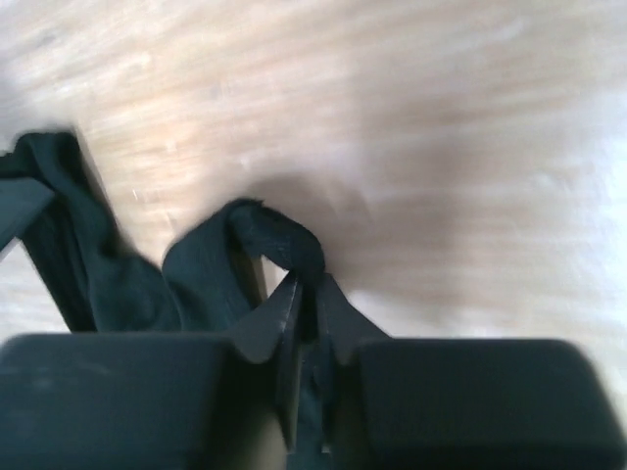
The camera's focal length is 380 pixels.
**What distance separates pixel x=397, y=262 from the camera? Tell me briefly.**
Depth: 139 mm.

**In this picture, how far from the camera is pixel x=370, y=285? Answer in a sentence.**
I'd say 147 mm.

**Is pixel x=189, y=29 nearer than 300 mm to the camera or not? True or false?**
True.

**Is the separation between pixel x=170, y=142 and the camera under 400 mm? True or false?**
True.

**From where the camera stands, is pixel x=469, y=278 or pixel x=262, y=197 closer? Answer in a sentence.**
Pixel x=469, y=278 is nearer.

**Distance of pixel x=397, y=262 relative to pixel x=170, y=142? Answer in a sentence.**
It comes to 108 mm.

